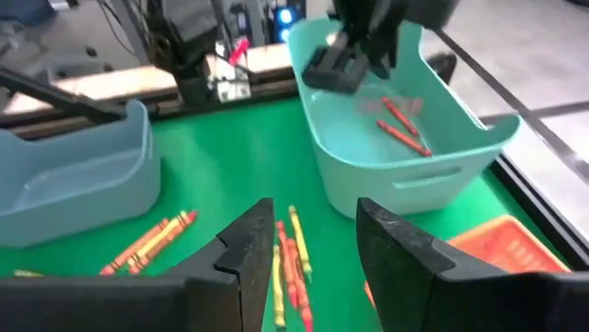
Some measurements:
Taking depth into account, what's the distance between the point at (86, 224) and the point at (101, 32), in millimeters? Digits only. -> 2619
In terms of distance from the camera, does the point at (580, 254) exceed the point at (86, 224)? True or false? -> false
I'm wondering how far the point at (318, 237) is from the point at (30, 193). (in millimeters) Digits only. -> 379
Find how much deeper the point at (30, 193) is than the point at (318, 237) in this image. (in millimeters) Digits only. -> 59
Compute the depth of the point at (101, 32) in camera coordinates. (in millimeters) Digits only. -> 2346
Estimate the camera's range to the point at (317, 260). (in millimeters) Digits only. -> 311
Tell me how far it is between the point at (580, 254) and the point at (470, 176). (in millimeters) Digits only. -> 129
